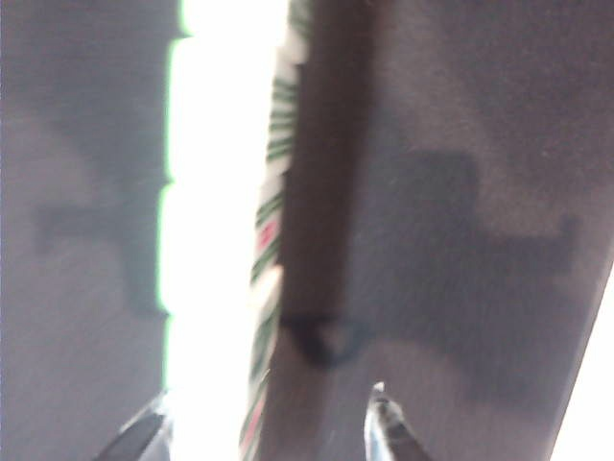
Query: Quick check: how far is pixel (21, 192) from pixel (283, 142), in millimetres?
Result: 102 millimetres
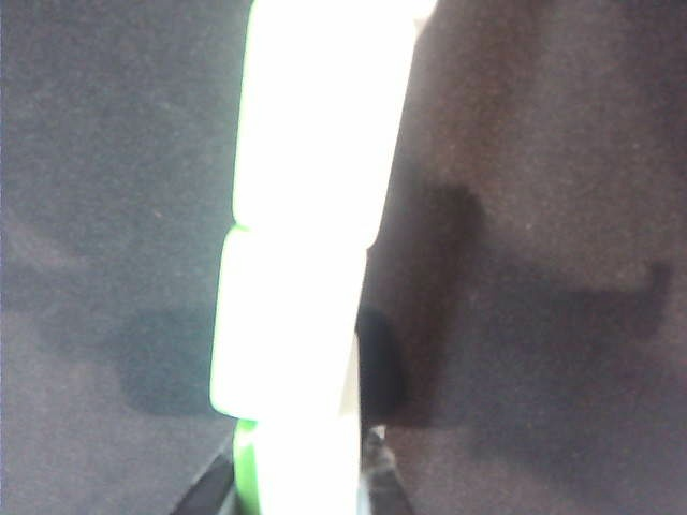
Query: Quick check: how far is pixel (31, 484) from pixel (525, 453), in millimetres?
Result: 144 millimetres
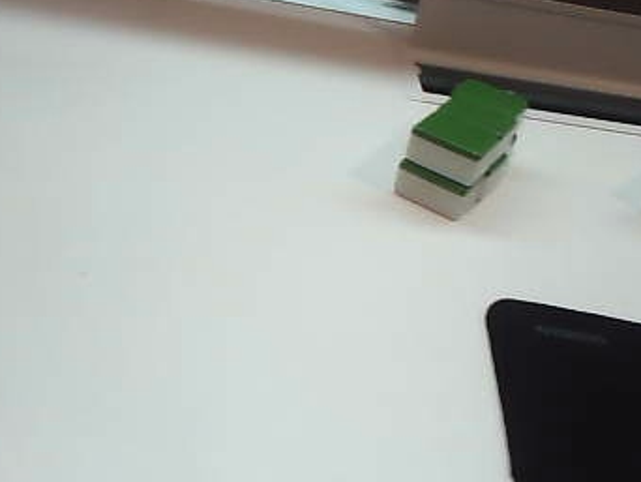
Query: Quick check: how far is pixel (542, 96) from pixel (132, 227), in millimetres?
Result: 383 millimetres
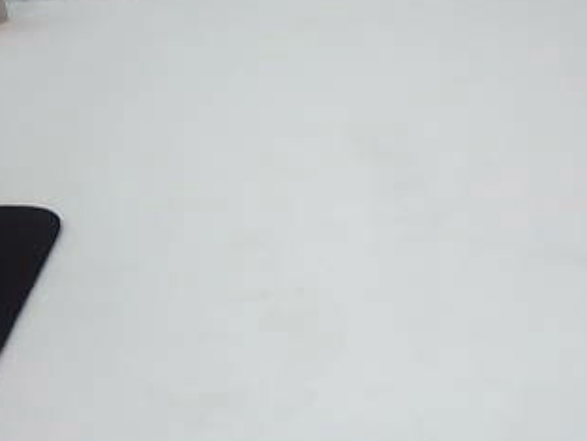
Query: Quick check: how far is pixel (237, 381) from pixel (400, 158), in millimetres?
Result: 147 millimetres
